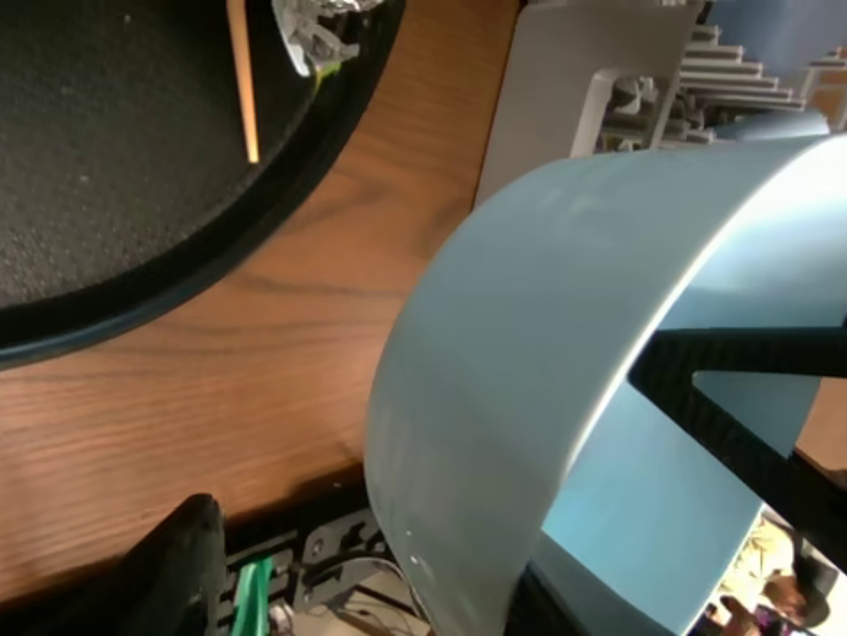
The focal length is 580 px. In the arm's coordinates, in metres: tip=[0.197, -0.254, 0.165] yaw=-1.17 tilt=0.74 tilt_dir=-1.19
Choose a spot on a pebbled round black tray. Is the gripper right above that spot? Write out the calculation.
Pebbled round black tray: pixel (23, 195)
Where the gripper would land: (24, 251)
Offset right in the picture ≈ 0.005 m
Offset up in the picture ≈ 0.020 m
Picture right, in the arm's axes = (cos(yaw), sin(yaw)) = (cos(-1.17), sin(-1.17)) = (0.390, -0.921)
Picture up, in the arm's axes = (-sin(yaw), cos(yaw)) = (0.921, 0.390)
Move = offset right · picture right + offset up · picture up = 0.005 · (0.390, -0.921) + 0.020 · (0.921, 0.390) = (0.020, 0.003) m
Target = tip + move = (0.197, -0.254) + (0.020, 0.003) = (0.217, -0.251) m
Distance to move = √(0.020² + 0.003²) = 0.02022 m
Lined up (within 0.02 m)? 0.02022 ≥ 0.02, so no
